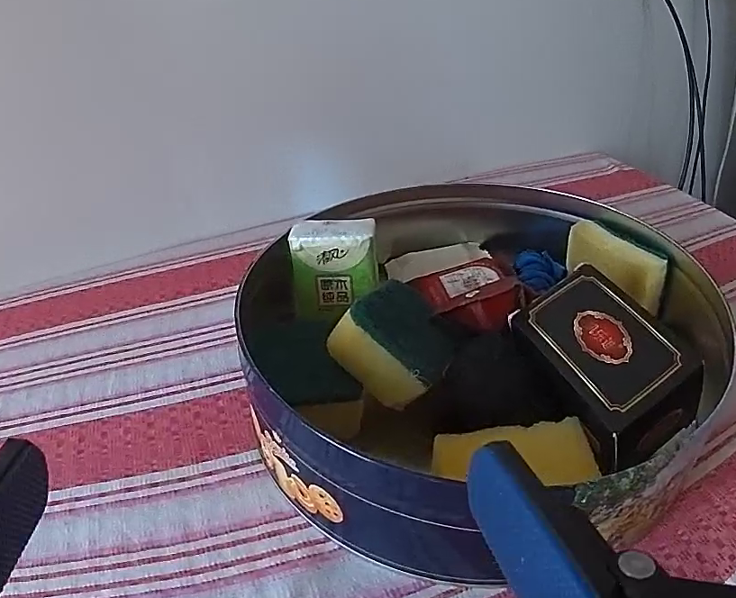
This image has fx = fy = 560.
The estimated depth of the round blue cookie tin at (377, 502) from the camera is 19 centimetres.
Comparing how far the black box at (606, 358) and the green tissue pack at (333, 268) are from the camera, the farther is the green tissue pack.
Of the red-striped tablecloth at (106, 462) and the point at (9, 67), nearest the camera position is the red-striped tablecloth at (106, 462).
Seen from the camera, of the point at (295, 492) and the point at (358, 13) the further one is the point at (358, 13).
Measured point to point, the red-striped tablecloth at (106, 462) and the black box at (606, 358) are 26 centimetres apart.
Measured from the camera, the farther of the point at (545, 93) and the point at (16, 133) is the point at (545, 93).
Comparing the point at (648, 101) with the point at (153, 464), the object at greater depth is the point at (648, 101).
